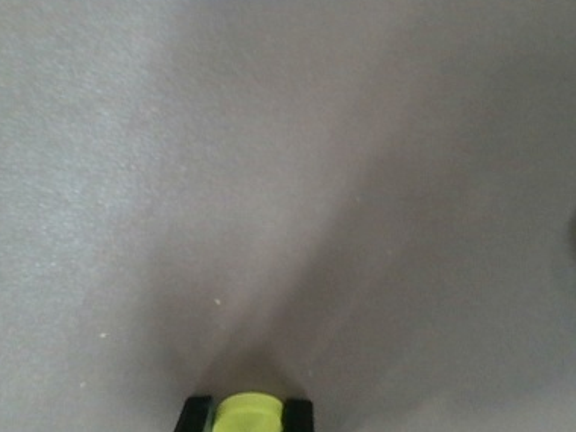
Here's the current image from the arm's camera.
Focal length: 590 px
**Question:** Camera distance of the surface at [293, 294]? Tell me briefly.
**Answer:** Around 149 mm.

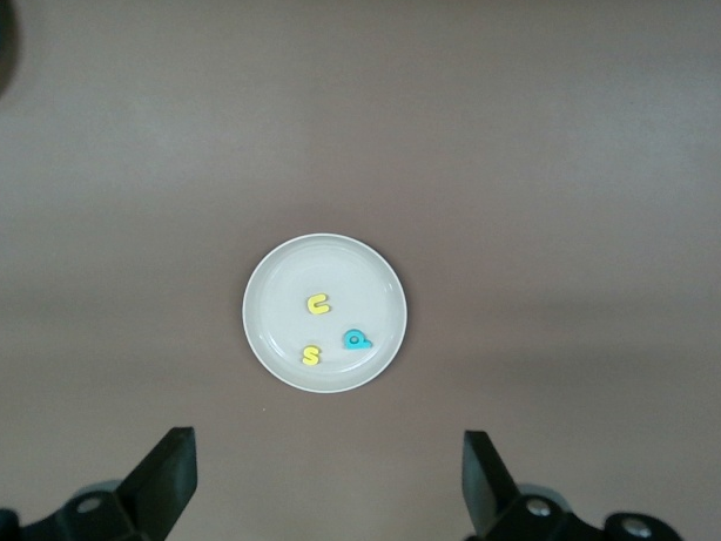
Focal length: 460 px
**Question:** Camera distance of the surface at [28, 17]? Tell me briefly.
**Answer:** Around 532 mm.

